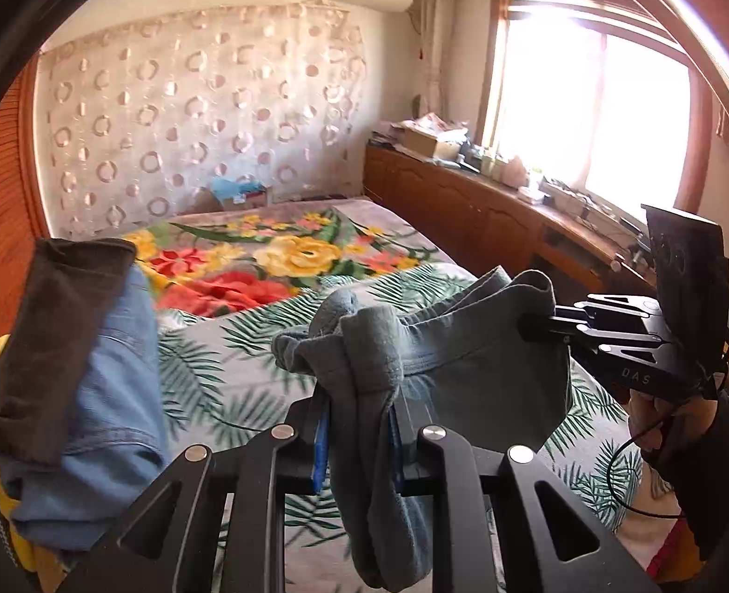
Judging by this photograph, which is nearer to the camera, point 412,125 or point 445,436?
point 445,436

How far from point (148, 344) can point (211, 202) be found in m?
1.801

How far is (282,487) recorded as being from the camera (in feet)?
0.198

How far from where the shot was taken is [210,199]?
162.6 cm

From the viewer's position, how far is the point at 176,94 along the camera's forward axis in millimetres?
1120

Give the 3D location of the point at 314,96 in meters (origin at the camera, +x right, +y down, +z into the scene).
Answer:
(-0.324, -1.350, 1.584)

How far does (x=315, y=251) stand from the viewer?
3.332 ft

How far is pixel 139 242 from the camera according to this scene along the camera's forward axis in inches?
34.38

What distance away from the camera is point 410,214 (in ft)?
6.009

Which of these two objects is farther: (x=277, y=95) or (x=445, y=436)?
(x=277, y=95)

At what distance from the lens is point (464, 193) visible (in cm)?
144.1

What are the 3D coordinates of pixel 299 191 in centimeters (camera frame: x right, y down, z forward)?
(-45.6, -74.9, 192.7)

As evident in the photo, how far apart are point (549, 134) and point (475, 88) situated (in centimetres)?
59.6

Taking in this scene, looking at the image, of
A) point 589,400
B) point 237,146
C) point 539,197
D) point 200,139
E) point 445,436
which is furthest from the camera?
point 237,146

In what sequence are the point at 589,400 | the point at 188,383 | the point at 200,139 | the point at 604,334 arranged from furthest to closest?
1. the point at 200,139
2. the point at 589,400
3. the point at 188,383
4. the point at 604,334

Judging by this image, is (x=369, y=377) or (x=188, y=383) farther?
(x=188, y=383)

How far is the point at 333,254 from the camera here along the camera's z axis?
3.342ft

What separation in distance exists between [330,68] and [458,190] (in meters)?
1.214

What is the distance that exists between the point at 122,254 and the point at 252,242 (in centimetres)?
86.0

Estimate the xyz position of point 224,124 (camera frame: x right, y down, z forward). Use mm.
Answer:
(-871, -1100, 1426)

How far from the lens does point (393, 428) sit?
3.07 inches

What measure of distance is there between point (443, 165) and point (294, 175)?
0.998m

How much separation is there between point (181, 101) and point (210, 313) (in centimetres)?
149.0
